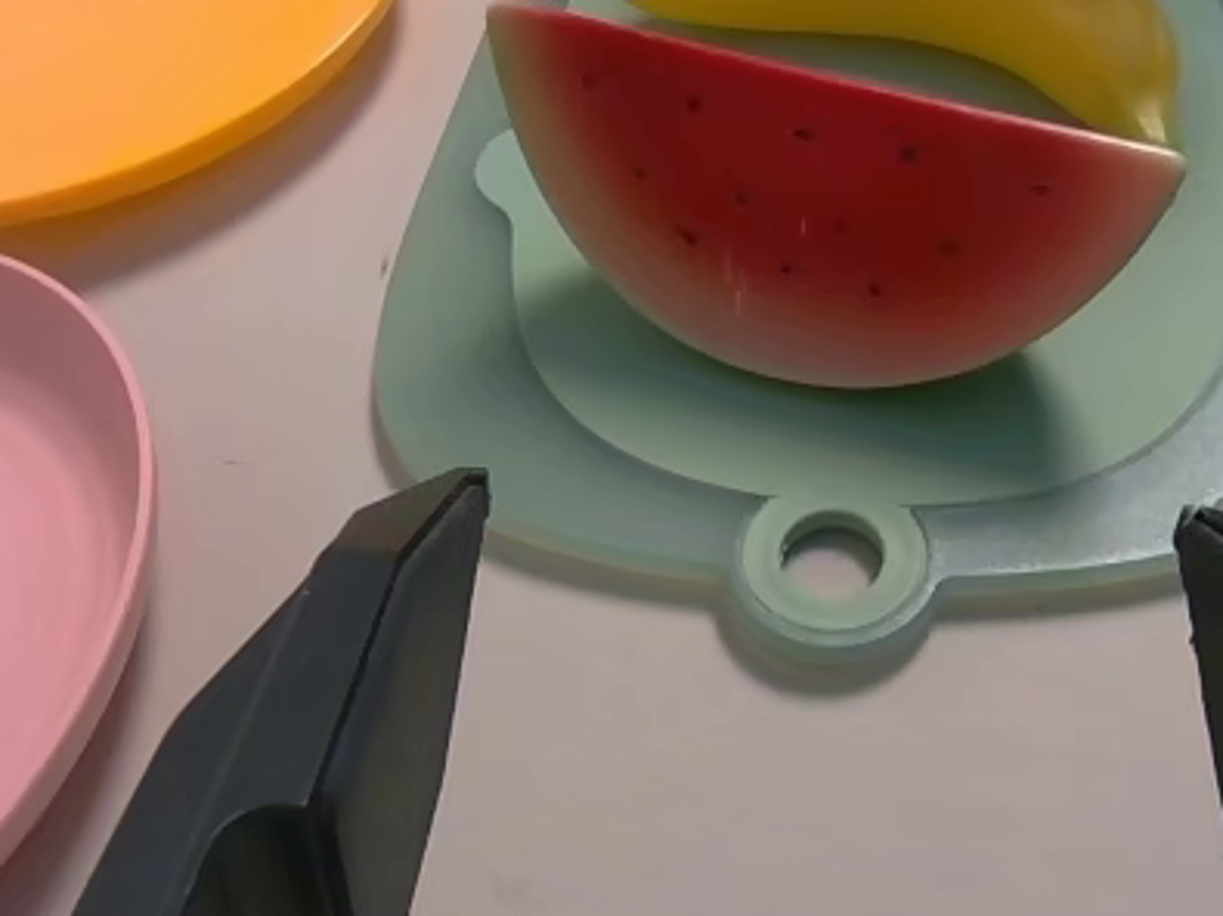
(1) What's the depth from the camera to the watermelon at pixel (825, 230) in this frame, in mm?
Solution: approximately 220 millimeters
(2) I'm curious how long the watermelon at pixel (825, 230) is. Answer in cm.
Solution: approximately 10.9 centimeters
